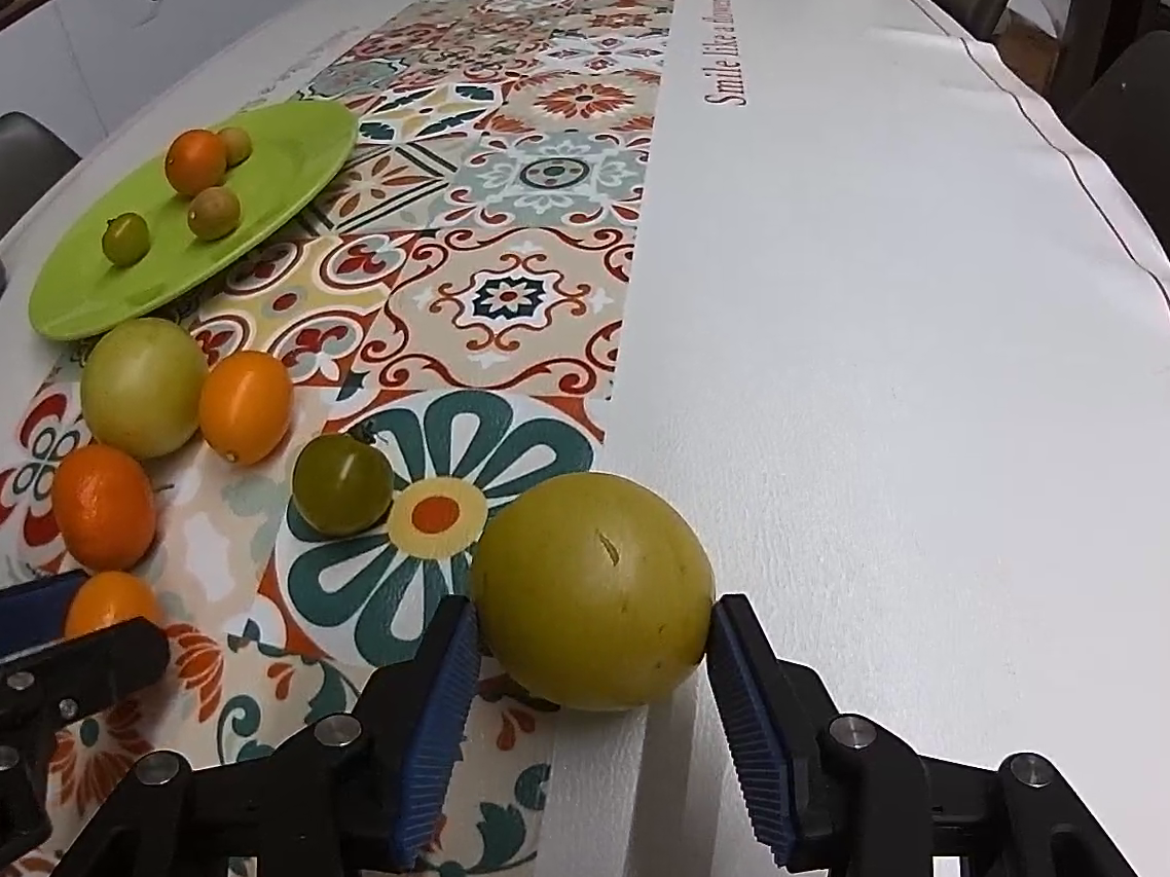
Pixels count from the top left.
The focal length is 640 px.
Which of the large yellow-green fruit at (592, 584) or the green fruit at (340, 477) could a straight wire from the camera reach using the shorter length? The large yellow-green fruit
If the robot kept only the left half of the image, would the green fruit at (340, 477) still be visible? Yes
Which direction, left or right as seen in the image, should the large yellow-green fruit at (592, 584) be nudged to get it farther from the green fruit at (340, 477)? Right
